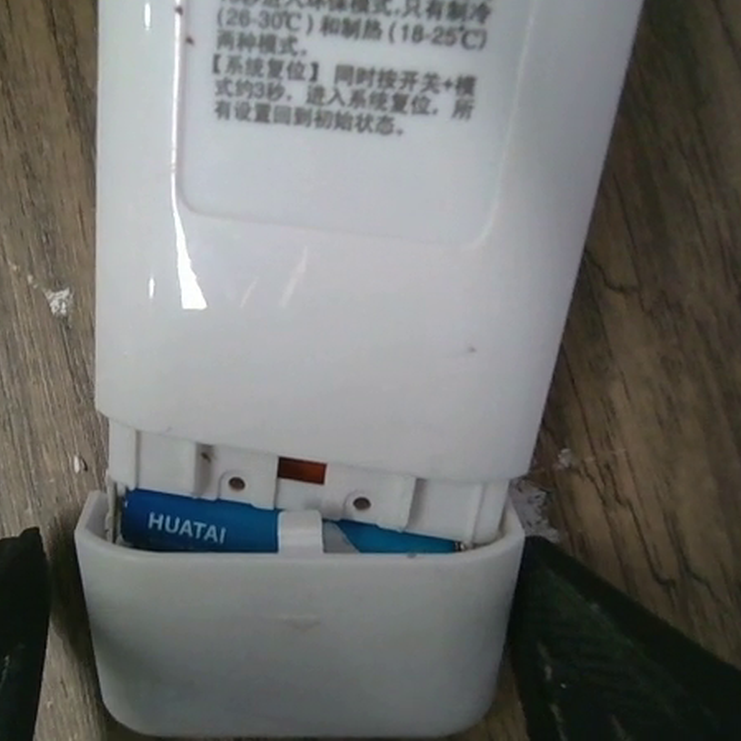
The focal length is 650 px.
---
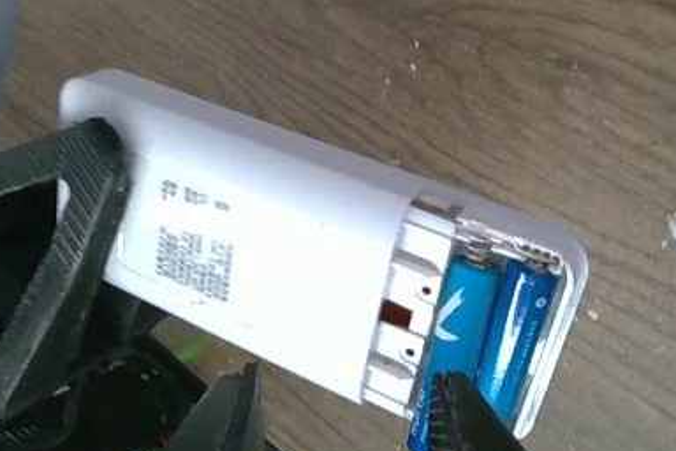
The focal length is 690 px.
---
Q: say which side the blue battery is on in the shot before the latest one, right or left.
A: left
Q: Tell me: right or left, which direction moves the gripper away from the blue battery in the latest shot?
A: left
